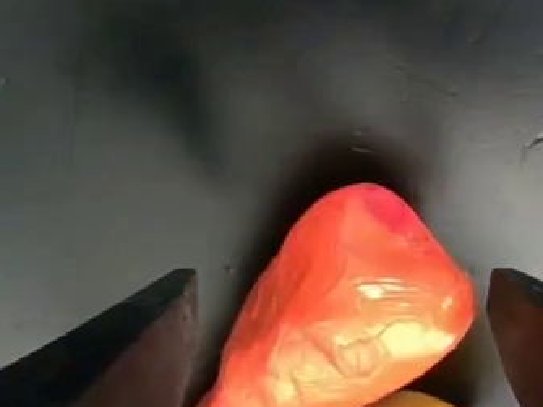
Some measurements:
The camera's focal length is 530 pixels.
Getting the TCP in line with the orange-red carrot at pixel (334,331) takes 0.5 cm to the left and 0.3 cm down.
